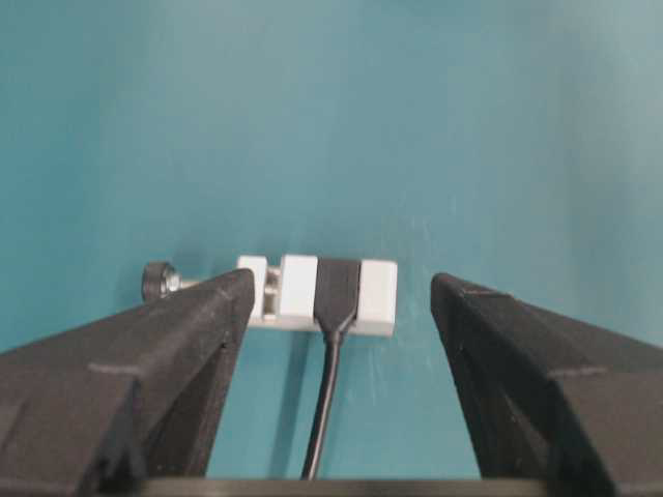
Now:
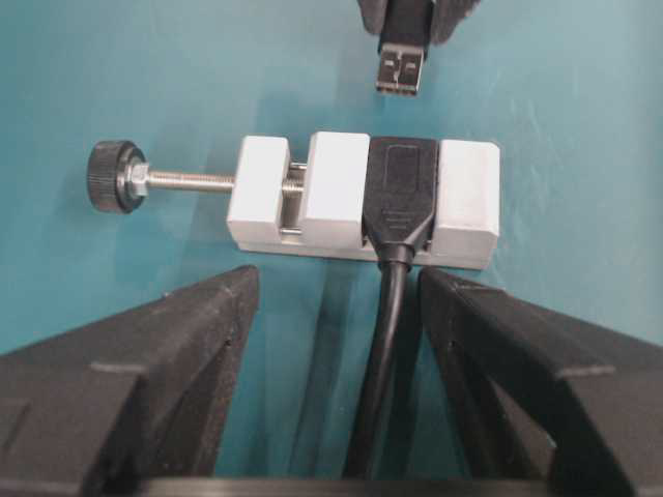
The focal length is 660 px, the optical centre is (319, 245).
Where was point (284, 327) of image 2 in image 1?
[266, 375]
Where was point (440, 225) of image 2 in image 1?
[360, 316]
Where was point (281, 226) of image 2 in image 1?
[263, 313]
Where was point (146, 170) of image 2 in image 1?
[178, 280]
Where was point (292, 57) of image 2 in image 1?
[267, 185]
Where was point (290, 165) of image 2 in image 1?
[268, 275]
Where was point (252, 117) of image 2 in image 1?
[241, 230]
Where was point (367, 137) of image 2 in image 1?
[316, 258]
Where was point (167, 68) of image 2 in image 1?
[182, 193]
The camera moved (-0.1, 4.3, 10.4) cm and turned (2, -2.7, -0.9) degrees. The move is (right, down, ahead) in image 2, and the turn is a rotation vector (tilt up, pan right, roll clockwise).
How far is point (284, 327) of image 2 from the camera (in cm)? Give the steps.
In image 1: (266, 375)
Lens distortion: small
With the camera's turn undone = (266, 375) rotated by (-2, 2.7, 0.9) degrees = (295, 398)
Shift in y = 398 - 327 = 71 px
Pixels from centre = 398 - 245 = 153 px
Depth = (focal length × move down - pixels from centre × move ahead) / shift = (660 × 4.3 - 153 × 10.4) / 71 = (2838 - 1591.2) / 71 = 1246.8 / 71 = 17.6 cm
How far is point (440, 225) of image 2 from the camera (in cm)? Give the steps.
In image 1: (360, 316)
Lens distortion: small
With the camera's turn undone = (360, 316) rotated by (-2, 2.7, 0.9) degrees = (390, 341)
Shift in y = 341 - 225 = 116 px
Pixels from centre = 341 - 245 = 96 px
Depth = (focal length × move down - pixels from centre × move ahead) / shift = (660 × 4.3 - 96 × 10.4) / 116 = (2838 - 998.4) / 116 = 1839.6 / 116 = 15.9 cm
